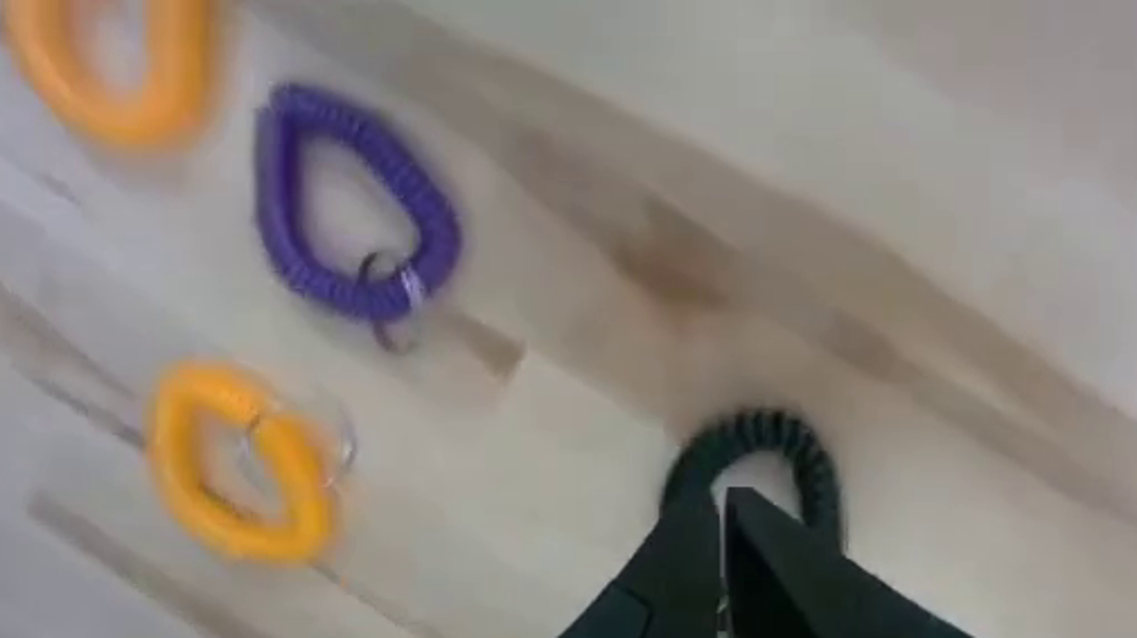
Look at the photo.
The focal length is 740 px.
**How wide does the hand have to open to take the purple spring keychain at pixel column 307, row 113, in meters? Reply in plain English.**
To grasp the purple spring keychain at pixel column 307, row 113, the gripper must open about 0.054 m.

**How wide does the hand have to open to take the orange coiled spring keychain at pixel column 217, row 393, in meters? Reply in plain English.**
To grasp the orange coiled spring keychain at pixel column 217, row 393, the gripper must open about 0.057 m.

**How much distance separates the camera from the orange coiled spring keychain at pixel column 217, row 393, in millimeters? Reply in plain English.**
Measured from the camera, the orange coiled spring keychain at pixel column 217, row 393 is 189 mm away.

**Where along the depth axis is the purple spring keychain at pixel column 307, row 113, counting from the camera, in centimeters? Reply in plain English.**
The distance between the lens and the purple spring keychain at pixel column 307, row 113 is 16.1 cm.

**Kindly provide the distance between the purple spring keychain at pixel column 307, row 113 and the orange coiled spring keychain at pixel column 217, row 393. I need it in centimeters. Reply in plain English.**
A straight line from the purple spring keychain at pixel column 307, row 113 to the orange coiled spring keychain at pixel column 217, row 393 would be 7.7 cm long.

